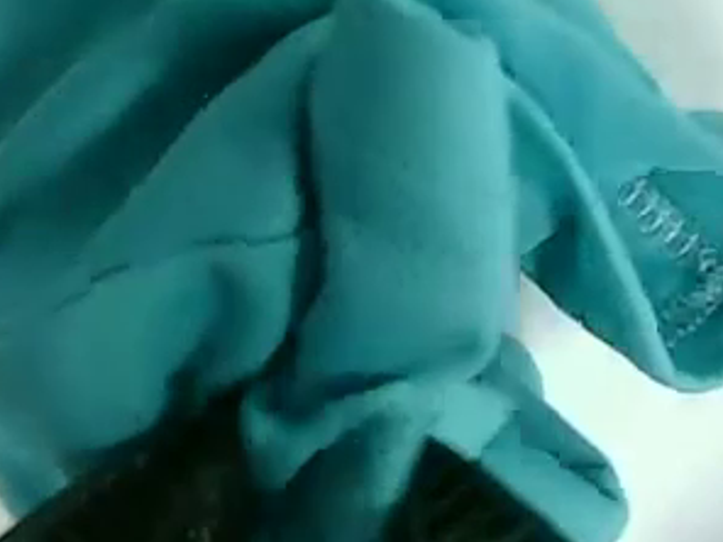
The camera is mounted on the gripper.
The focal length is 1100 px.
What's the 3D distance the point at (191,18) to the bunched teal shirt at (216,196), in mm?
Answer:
28 millimetres.
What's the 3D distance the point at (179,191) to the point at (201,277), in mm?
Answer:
10 millimetres.
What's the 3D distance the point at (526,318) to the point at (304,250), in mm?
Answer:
86 millimetres.
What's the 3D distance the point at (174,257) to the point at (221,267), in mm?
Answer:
6 millimetres.
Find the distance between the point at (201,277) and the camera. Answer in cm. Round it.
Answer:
12 centimetres.
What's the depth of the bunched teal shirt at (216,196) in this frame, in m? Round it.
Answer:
0.12 metres.
